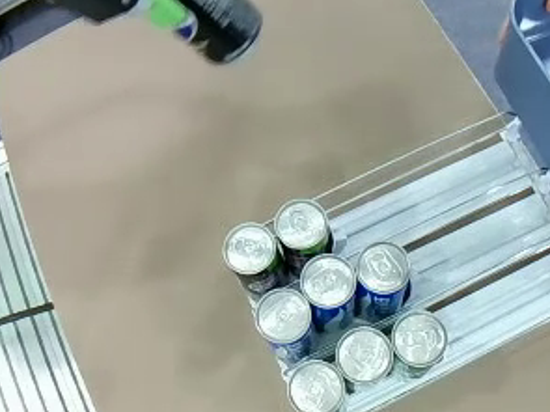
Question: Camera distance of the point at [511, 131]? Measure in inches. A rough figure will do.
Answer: About 31in.

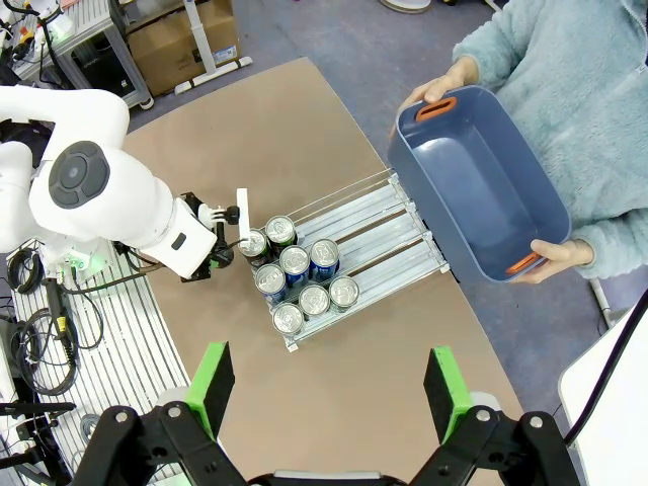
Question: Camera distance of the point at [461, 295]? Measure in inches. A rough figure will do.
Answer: About 29in.

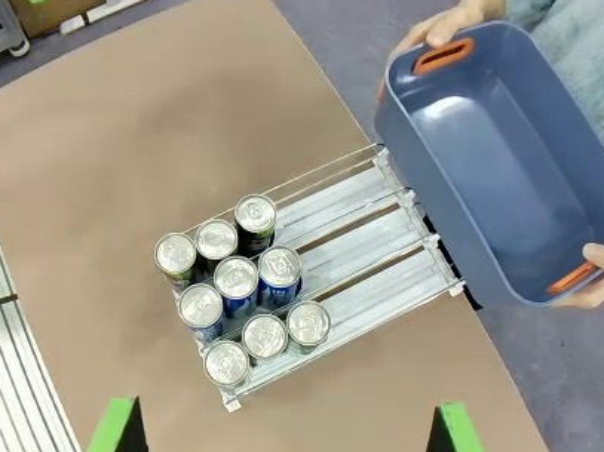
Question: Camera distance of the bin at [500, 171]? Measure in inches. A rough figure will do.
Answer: About 25in.

